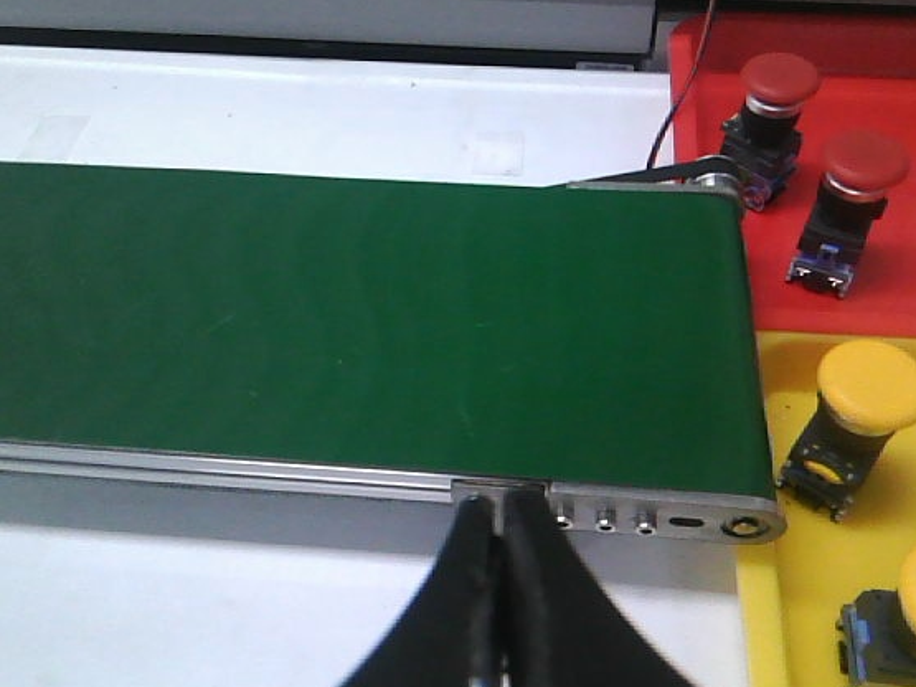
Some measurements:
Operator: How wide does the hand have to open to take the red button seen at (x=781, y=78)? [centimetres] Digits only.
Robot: 3.6
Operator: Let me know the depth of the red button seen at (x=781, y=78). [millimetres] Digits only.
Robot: 399
